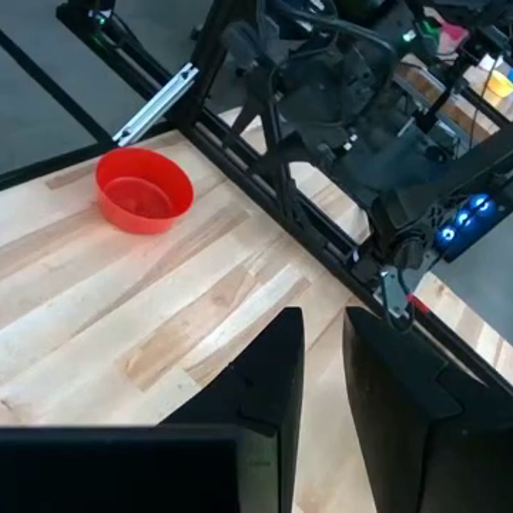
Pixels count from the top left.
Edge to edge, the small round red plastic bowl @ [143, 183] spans 11.6 cm.
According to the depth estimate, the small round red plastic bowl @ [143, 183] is 61.2 cm from the camera.
